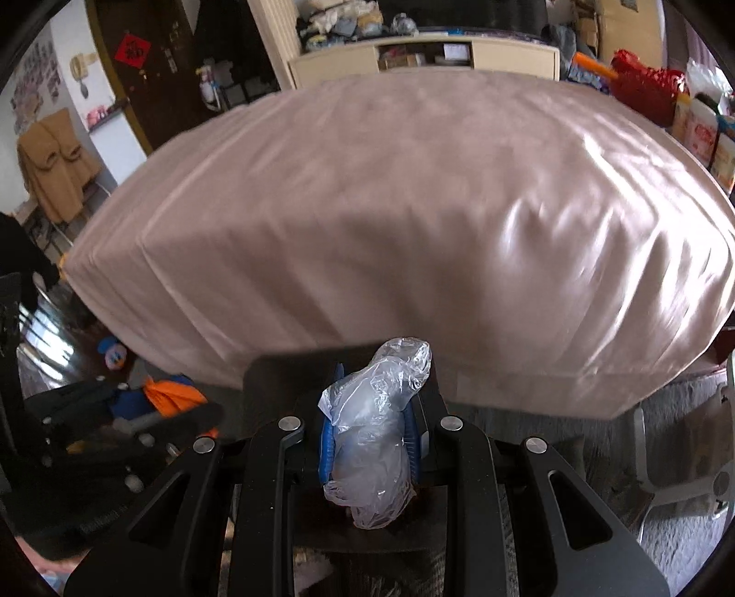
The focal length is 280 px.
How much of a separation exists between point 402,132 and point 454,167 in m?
0.08

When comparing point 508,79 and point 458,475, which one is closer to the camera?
point 458,475

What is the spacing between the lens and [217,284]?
217 mm

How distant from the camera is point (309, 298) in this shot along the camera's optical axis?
21.2 centimetres

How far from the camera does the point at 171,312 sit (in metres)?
0.27

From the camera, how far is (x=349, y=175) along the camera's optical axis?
0.16 m

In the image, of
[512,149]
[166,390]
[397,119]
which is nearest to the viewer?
[166,390]

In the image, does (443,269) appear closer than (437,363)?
Yes

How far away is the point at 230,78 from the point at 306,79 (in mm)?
833

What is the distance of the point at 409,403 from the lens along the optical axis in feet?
0.30

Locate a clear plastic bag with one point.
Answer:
(370,435)

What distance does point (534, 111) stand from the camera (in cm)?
20.5

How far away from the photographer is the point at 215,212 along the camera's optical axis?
0.580 feet

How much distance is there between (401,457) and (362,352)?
0.18 metres

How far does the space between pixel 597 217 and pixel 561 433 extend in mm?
397

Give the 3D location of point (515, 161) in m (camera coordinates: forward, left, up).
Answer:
(0.145, -0.094, 0.089)

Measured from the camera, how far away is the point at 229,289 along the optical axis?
22.1cm

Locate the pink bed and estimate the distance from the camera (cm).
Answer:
[390, 207], 14.1 cm

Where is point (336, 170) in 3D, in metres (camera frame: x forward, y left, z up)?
(0.171, 0.019, 0.086)
